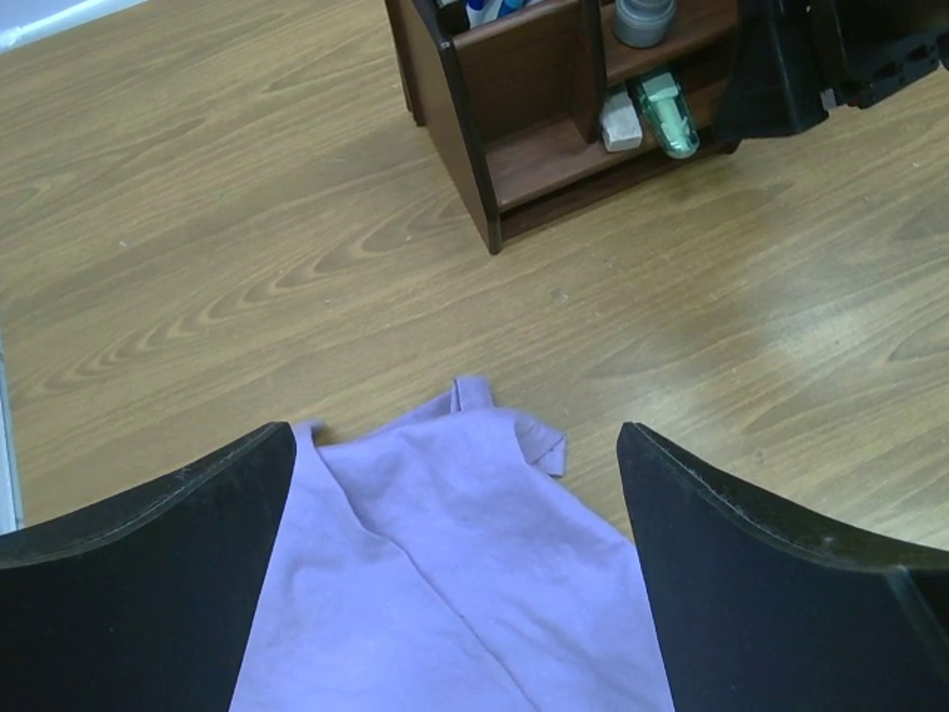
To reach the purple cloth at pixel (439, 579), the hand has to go left.
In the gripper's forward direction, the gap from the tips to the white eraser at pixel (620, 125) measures 24.7 centimetres.
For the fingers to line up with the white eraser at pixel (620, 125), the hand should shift 9.1 centimetres to the right.
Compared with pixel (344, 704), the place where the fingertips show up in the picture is higher.
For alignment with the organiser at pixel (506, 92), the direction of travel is right.
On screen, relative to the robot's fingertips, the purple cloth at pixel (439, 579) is lower.
